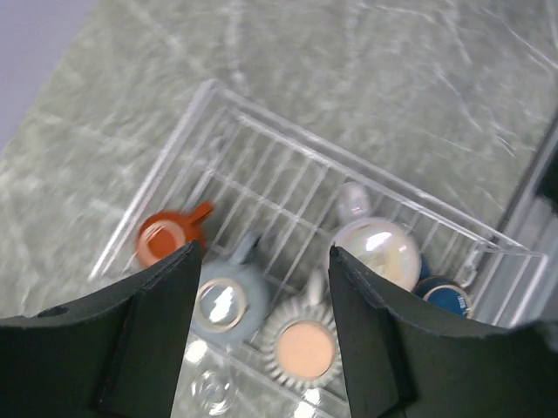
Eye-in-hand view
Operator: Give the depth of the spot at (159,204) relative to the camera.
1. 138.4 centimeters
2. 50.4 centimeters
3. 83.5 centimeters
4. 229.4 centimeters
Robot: 2
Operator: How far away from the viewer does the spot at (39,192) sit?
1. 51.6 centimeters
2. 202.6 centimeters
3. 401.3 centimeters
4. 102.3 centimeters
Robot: 1
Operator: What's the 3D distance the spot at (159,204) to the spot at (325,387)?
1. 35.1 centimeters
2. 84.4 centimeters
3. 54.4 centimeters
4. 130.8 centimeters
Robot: 1
